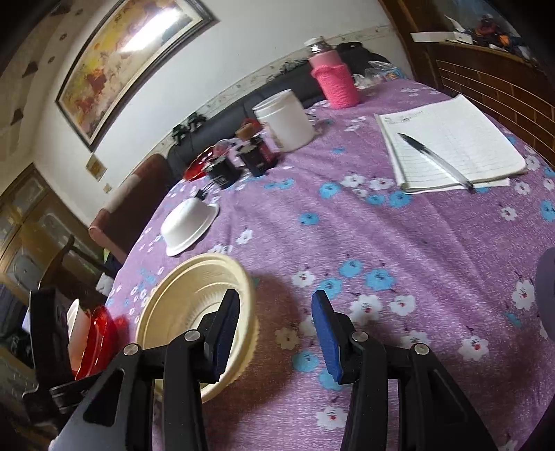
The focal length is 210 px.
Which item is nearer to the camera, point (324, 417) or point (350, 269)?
point (324, 417)

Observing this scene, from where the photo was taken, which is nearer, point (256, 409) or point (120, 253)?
point (256, 409)

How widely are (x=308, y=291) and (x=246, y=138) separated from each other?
28.7cm

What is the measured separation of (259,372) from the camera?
147 mm

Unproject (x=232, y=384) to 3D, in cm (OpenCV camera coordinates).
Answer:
(-3.5, 12.2, 14.8)

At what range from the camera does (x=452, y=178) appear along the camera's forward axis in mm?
152

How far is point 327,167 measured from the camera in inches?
10.85

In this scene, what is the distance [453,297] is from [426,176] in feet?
0.433

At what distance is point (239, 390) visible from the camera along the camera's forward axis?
14.2cm

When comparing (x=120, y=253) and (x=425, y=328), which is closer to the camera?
(x=425, y=328)

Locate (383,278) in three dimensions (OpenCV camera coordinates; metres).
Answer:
(0.083, 0.029, 0.146)

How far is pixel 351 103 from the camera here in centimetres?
38.4

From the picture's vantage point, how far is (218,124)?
1.328m

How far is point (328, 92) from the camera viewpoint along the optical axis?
0.388 m

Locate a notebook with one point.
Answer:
(447, 142)

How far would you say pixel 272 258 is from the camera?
0.224m

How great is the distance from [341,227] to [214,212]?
9.38 inches

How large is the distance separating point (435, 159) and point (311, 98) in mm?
1269

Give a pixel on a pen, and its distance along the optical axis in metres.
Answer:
(448, 167), 0.157 metres
